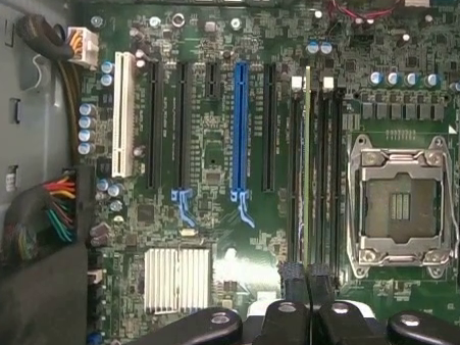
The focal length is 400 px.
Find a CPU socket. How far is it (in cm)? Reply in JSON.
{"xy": [400, 213], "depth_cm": 29.0}
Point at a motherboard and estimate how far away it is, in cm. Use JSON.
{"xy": [255, 139], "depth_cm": 29.1}
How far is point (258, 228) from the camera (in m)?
0.289
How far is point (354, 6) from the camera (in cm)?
29.3
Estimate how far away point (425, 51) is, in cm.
29.6
